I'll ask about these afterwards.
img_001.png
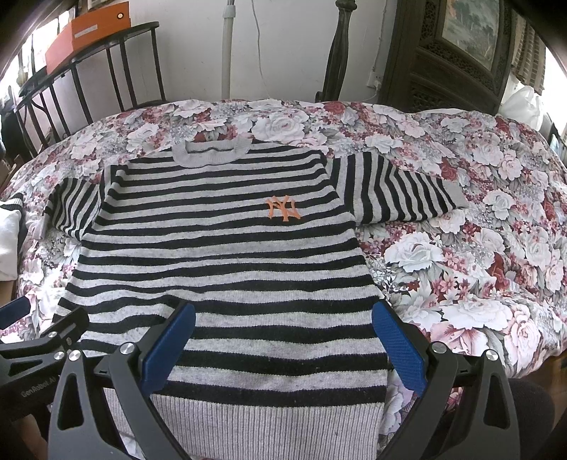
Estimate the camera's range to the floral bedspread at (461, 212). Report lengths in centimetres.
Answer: about 32.7 centimetres
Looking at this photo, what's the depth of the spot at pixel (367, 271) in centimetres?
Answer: about 22.4 centimetres
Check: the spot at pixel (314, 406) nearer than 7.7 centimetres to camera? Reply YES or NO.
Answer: NO
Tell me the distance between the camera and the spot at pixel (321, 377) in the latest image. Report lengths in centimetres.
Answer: about 14.0 centimetres
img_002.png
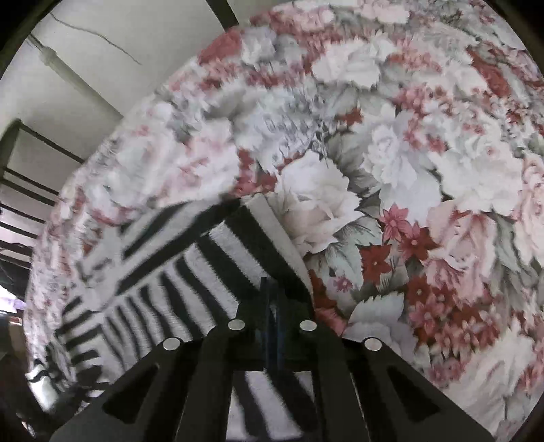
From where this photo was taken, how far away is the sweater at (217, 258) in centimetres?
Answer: about 13.1 centimetres
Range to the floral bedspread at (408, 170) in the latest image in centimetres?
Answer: about 10.9 centimetres
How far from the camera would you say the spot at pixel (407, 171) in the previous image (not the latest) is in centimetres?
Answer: about 38.4 centimetres
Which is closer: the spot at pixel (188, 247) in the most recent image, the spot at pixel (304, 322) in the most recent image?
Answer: the spot at pixel (304, 322) in the most recent image
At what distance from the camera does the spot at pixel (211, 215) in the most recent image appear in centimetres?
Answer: about 14.1 centimetres
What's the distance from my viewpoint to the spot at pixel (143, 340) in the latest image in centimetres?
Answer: about 14.4 centimetres
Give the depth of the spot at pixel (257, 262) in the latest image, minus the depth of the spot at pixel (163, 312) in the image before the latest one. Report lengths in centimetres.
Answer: -4.9 centimetres
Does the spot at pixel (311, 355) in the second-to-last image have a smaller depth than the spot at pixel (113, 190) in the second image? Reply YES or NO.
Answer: YES
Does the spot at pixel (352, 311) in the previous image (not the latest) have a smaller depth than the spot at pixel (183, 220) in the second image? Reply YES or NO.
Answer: NO
